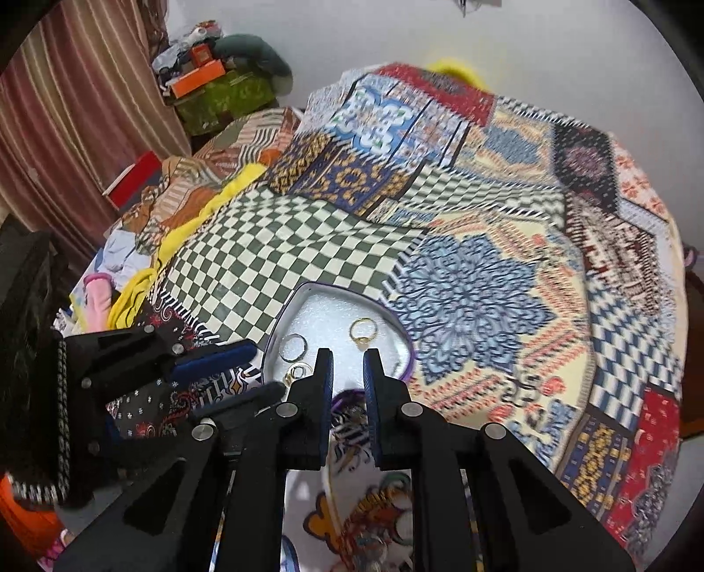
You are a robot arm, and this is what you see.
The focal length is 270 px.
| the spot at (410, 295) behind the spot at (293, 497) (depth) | 8.3 centimetres |
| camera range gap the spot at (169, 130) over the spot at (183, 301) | 93.0 centimetres |
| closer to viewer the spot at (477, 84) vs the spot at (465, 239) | the spot at (465, 239) |
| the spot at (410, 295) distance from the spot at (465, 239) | 7.7 centimetres |
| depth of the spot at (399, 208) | 30.6 centimetres |
